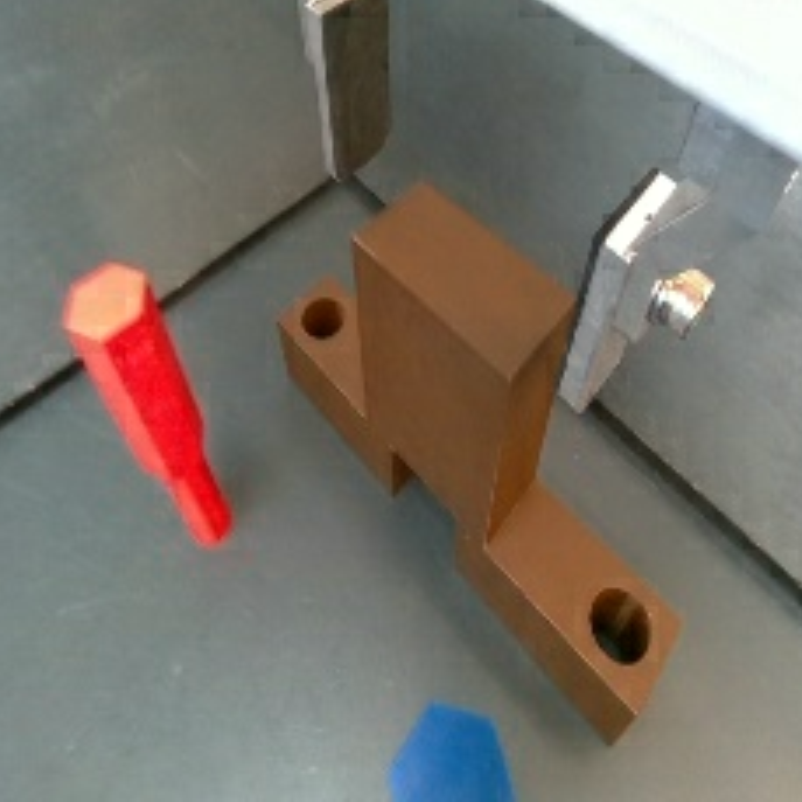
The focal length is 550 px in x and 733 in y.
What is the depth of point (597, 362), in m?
0.130
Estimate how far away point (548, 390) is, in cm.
16.7
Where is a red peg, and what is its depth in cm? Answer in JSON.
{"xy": [113, 316], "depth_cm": 14.8}
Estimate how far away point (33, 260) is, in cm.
25.2
